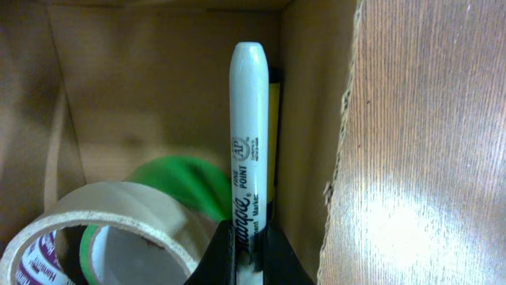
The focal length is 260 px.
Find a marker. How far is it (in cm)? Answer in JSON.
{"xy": [248, 78], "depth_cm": 7.3}
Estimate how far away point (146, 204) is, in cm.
11.1
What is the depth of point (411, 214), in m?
0.20
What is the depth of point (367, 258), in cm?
21.5
